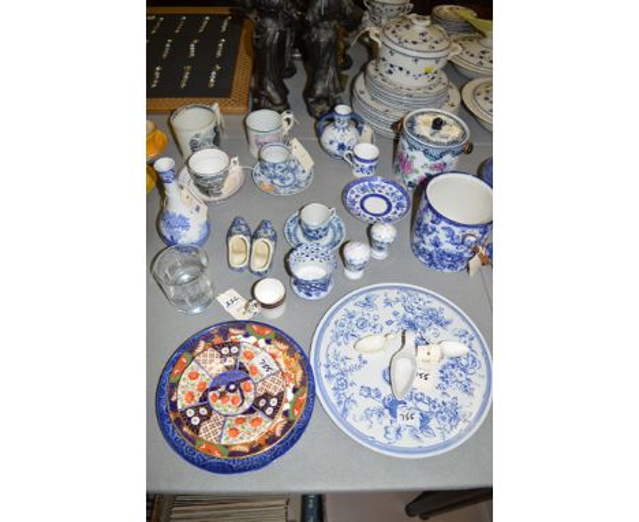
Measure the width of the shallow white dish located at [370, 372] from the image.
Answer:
31.7 cm.
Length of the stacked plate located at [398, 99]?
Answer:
24.9 cm.
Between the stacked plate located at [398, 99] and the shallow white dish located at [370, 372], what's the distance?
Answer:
64.4 cm.
